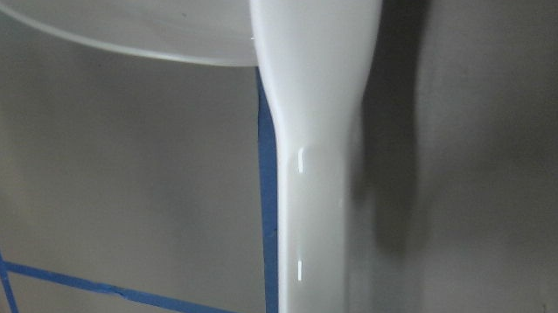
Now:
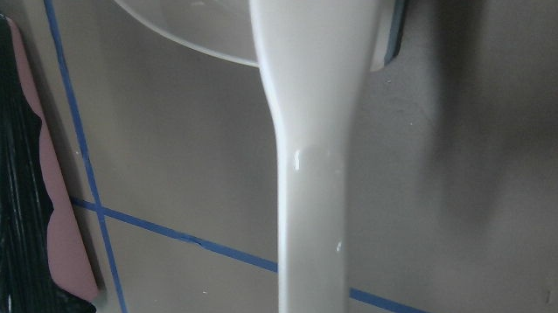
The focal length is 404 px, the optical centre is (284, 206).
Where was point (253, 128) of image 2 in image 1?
[171, 142]
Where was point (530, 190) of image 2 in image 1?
[502, 181]
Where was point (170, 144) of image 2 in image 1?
[76, 173]
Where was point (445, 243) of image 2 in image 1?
[411, 259]
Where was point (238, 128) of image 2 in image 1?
[154, 143]
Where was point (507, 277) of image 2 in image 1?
[489, 294]
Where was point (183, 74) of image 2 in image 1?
[85, 85]
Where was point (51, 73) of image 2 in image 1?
out of view
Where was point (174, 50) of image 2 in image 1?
[72, 56]
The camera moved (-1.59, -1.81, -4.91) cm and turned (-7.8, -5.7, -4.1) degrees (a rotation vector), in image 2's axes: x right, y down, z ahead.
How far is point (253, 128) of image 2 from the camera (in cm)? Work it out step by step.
Match in image 1: (171, 142)
Lens distortion: small
With the camera's turn undone = (171, 142) rotated by (7.8, 5.7, 4.1) degrees = (217, 79)
Parallax in y = 79 - 128 = -49 px
Pixels from centre = 79 - 206 = -127 px
Depth = (focal length * move down - pixels from centre * move ahead) / parallax = (404 * (-1.81) - (-127) * (-4.91)) / (-49) = (-731.24 - 623.57) / (-49) = -1354.81 / (-49) = 27.6 cm
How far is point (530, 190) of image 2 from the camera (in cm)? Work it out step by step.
Match in image 1: (502, 181)
Lens distortion: small
With the camera's turn undone = (502, 181) rotated by (7.8, 5.7, 4.1) degrees = (565, 140)
Parallax in y = 140 - 190 = -50 px
Pixels from centre = 140 - 206 = -66 px
Depth = (focal length * move down - pixels from centre * move ahead) / parallax = (404 * (-1.81) - (-66) * (-4.91)) / (-50) = (-731.24 - 324.06) / (-50) = -1055.3 / (-50) = 21.1 cm
